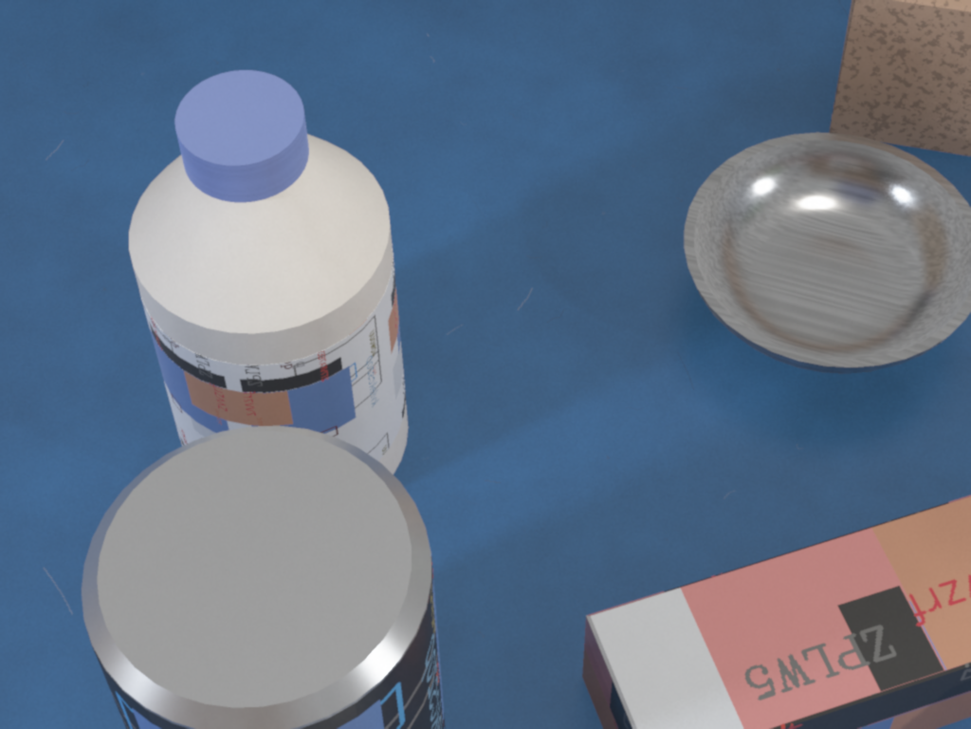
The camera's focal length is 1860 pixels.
### Could you work out the distance between the bottle at pixel <270, 274> and the point at <799, 162>? Answer in centimetres.
20.4 cm

### Range to the bowl at pixel <832, 252>? Answer in centimetres.
57.1 cm

### which one is more distant the point at <670, 557> or the bottle at pixel <270, 274>
the point at <670, 557>

### what depth is the point at <218, 623> at
Answer in centimetres.
38.2 cm

### Which of these two is further from the camera: the point at <173, 323>, the point at <907, 19>?
the point at <907, 19>

### What's the range from the camera to the point at <725, 198>? Answer in centimetres.
56.9 cm

### distance from the point at <907, 19> to the bowl at pixel <832, 252>? Answer in centimetres.
7.3 cm

### From this vantage point, how far off is the point at <799, 162>? Answer in centimetres.
57.7 cm

